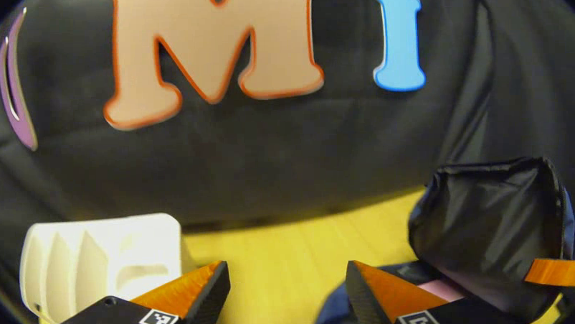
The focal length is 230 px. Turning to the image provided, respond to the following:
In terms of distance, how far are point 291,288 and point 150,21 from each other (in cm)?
55.9

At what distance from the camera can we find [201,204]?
434 millimetres

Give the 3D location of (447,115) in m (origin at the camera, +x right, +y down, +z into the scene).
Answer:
(0.427, -0.145, 0.495)

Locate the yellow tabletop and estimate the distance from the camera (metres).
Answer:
[277, 263], 0.422 metres

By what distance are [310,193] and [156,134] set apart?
34.2cm

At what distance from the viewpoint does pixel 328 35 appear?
1.115ft

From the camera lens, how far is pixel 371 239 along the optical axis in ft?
1.56

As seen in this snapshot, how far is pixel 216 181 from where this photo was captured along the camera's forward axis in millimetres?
418

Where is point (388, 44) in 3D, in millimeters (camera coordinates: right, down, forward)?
(197, -263, 364)

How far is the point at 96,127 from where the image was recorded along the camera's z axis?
0.955ft

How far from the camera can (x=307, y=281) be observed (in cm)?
37.2

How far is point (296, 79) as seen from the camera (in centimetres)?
36.2

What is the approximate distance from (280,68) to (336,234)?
41.1cm

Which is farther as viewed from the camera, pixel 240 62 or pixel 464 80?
pixel 464 80

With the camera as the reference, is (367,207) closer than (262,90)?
No

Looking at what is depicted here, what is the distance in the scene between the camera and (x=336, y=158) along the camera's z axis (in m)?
0.48

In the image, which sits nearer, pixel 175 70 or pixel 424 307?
pixel 424 307

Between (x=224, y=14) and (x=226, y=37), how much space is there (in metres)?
0.04

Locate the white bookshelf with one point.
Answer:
(101, 263)
